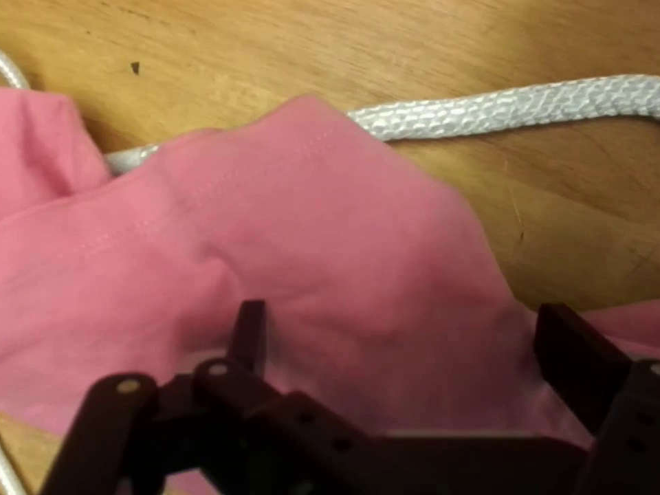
What depth does the camera see pixel (559, 427) at, in centimetres? Digits only.
16.4
Would you say pixel (530, 203) or pixel (126, 358) is farther from the camera?
pixel (530, 203)
From the camera's point of view, is pixel (423, 282) or pixel (422, 71) farther away?
pixel (422, 71)
Estimate the camera's range to pixel (155, 103). Answer in centimetres. Digits only.
18.8
distance from pixel (423, 282) to pixel (530, 203), in centimetres? Digits only.
5.9
How far back from the lens is pixel (576, 431), in centimetres? Digits only.
16.2
